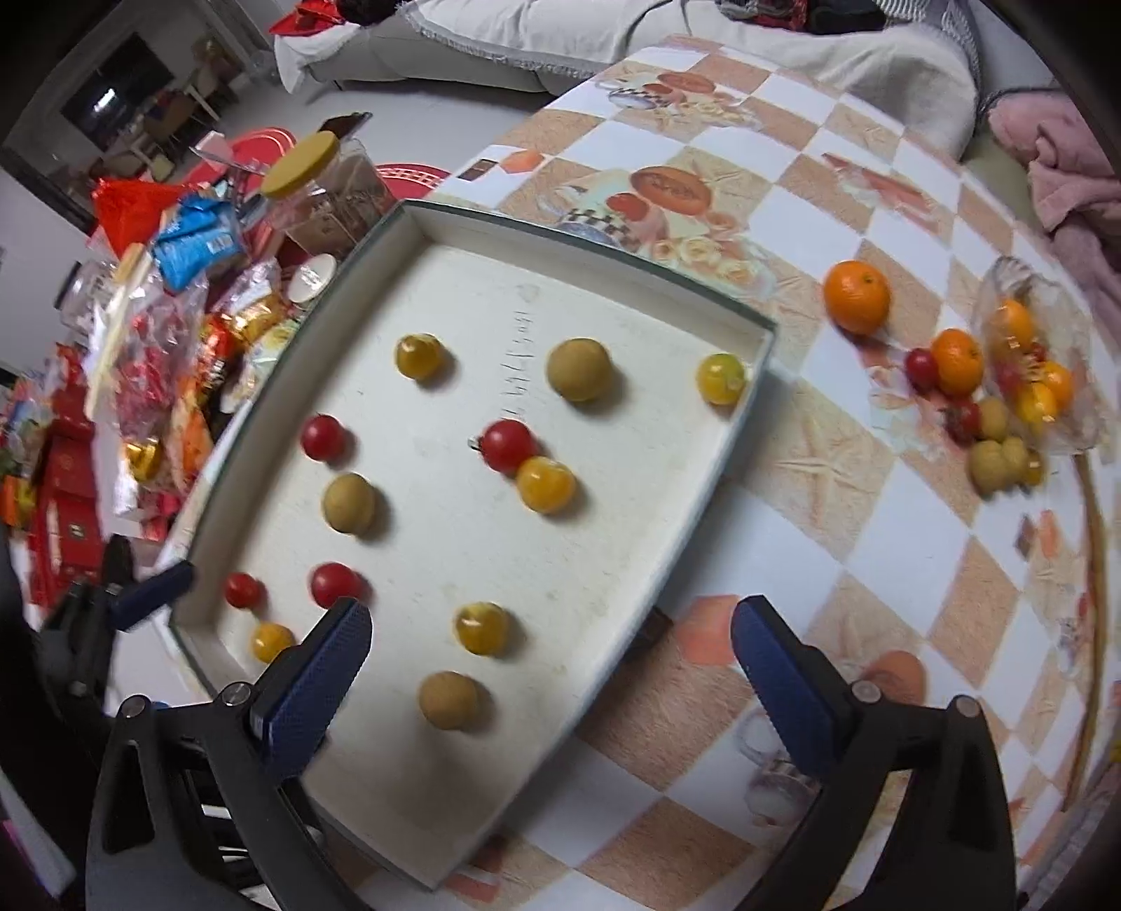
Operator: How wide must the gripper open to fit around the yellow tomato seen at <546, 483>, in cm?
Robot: roughly 2.4cm
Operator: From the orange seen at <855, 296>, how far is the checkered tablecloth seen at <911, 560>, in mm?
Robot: roughly 128mm
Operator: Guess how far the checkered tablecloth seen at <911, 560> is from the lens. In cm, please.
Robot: roughly 14.8cm
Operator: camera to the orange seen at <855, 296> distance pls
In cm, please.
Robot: roughly 15.3cm
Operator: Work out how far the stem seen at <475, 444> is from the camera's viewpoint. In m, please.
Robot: roughly 0.191m
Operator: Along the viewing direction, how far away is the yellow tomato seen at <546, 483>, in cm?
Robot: roughly 16.4cm
